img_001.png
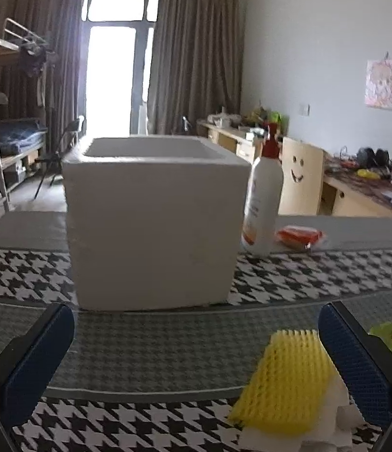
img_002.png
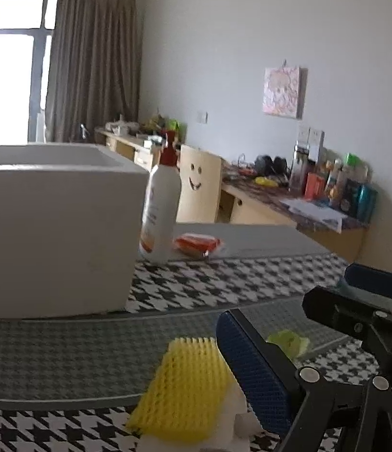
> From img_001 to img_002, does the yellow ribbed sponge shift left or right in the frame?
left
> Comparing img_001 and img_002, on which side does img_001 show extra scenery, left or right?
left
